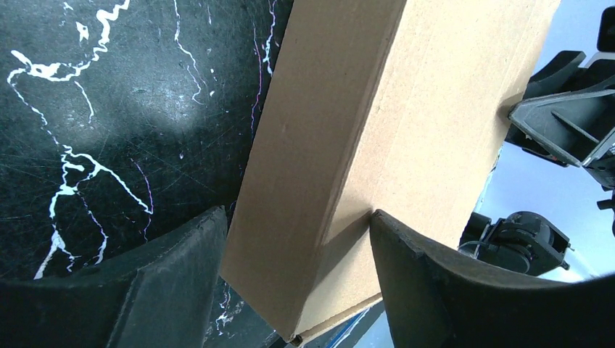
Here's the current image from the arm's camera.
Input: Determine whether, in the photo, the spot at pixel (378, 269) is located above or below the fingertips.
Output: below
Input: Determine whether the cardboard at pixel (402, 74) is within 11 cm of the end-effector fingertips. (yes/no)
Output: yes
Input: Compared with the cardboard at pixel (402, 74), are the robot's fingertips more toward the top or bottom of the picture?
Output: bottom
